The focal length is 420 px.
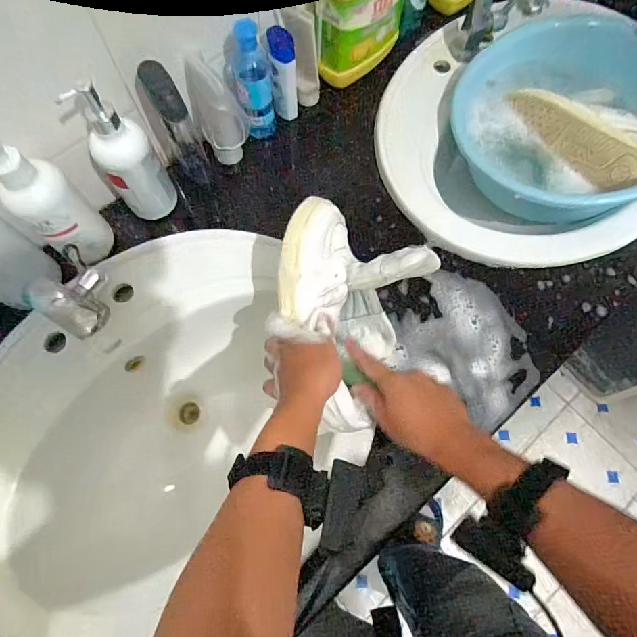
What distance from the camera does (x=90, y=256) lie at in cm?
53.2

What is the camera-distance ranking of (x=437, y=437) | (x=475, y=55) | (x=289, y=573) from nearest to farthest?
(x=289, y=573) < (x=437, y=437) < (x=475, y=55)

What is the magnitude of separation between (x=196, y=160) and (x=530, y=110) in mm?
503

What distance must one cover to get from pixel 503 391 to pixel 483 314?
4.17 inches

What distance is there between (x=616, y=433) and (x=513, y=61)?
111.3cm

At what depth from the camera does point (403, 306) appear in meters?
0.573

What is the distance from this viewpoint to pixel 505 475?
0.347m

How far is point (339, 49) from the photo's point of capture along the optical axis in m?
0.596

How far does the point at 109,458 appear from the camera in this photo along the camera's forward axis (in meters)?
0.573

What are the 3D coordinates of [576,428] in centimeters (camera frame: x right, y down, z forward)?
(77.2, 32.9, 125.2)

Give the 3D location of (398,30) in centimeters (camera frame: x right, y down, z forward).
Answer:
(12.5, -45.1, 65.4)

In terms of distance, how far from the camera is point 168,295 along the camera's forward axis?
55.0 centimetres

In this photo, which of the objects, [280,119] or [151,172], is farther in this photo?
[280,119]

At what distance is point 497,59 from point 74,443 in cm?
83.3

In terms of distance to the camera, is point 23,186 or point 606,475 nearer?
point 23,186

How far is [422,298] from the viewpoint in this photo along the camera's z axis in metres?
0.574

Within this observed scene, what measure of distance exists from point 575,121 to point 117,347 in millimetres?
698

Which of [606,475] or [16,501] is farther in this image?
[606,475]

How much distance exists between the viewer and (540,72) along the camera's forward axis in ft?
2.243

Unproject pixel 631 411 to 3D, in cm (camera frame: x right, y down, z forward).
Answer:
(94.8, 28.1, 126.5)

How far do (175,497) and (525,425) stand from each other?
3.481ft

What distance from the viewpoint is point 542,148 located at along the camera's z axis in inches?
25.02

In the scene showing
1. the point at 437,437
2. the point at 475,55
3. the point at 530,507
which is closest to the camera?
the point at 530,507
